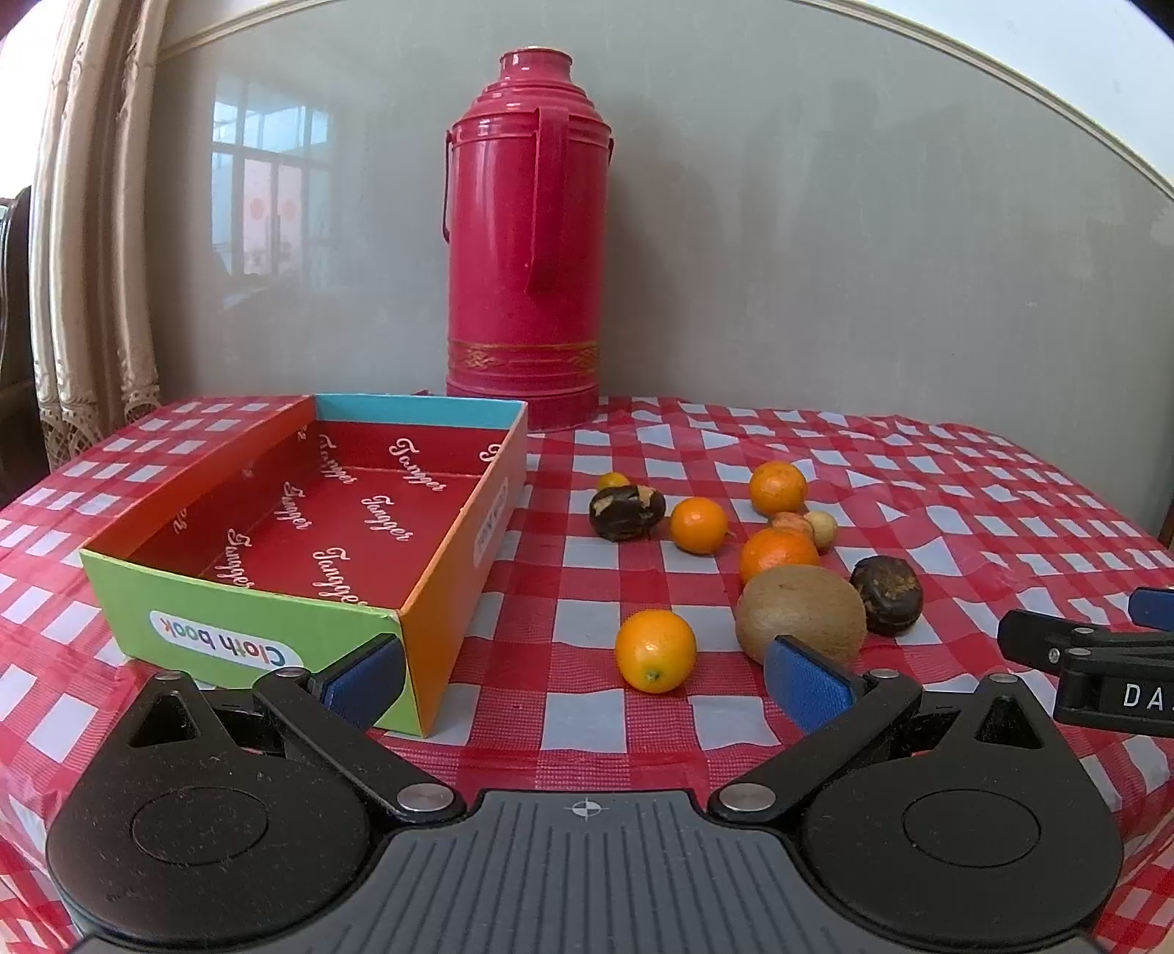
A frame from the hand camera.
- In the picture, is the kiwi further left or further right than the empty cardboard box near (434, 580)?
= right
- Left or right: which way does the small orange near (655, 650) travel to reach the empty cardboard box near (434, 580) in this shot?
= left
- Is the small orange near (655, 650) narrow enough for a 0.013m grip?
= Nope
